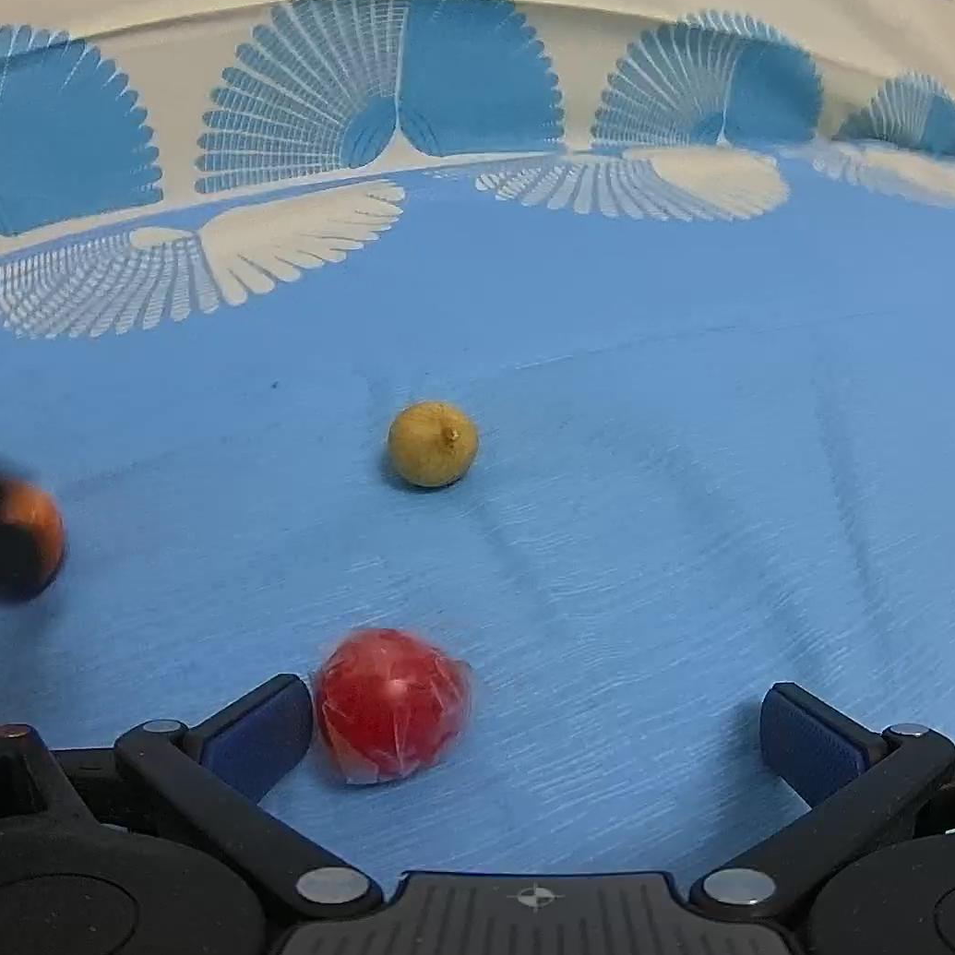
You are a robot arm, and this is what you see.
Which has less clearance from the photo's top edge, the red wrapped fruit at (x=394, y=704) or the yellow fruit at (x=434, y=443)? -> the yellow fruit
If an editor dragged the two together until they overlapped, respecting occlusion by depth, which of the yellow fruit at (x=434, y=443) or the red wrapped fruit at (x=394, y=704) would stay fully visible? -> the red wrapped fruit
